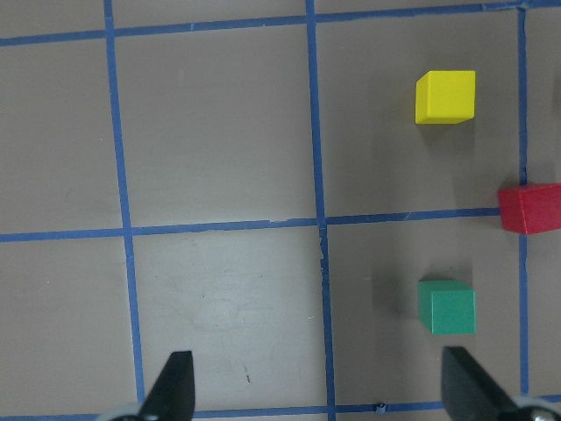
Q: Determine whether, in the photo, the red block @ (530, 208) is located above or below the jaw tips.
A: Above
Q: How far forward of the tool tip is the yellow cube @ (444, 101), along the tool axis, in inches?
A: 11.5 in
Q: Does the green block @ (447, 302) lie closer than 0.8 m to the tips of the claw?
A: Yes
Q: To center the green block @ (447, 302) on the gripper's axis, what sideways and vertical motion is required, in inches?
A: 6.5 in right, 2.9 in down
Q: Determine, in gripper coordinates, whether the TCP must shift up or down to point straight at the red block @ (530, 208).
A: Up
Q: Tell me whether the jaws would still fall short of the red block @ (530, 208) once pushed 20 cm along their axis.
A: Yes
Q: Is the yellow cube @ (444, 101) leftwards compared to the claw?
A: No
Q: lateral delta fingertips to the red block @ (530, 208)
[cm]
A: 25.2 cm right
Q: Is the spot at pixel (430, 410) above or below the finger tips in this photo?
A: Below
